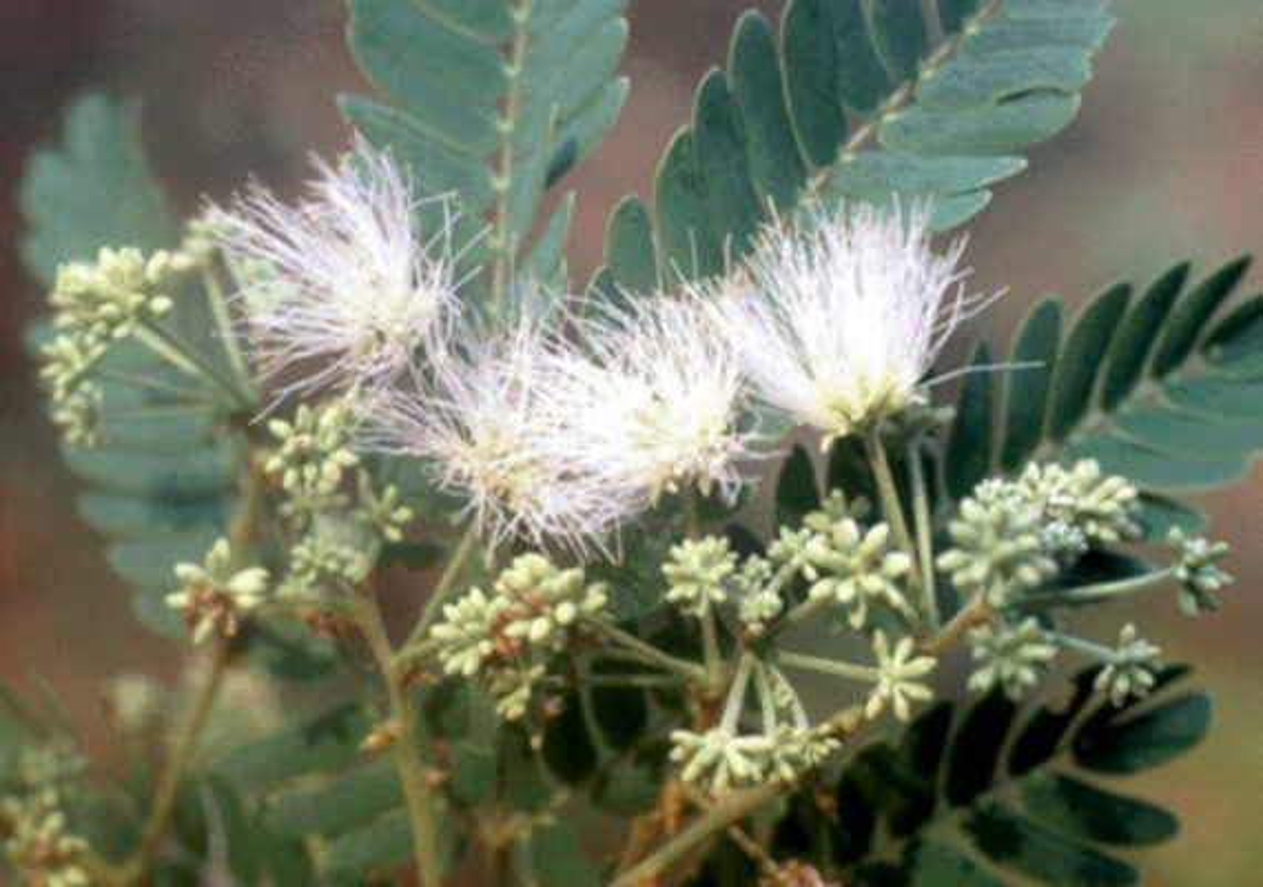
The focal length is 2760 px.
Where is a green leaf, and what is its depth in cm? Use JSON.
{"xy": [765, 111], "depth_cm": 32.3}
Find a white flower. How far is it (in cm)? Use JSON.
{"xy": [845, 315], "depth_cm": 30.2}
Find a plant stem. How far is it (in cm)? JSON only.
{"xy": [925, 537], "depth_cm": 29.4}
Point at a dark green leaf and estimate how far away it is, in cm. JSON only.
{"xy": [725, 165], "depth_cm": 32.0}
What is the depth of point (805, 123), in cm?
32.4
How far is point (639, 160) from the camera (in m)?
0.456
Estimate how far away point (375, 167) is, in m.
0.325
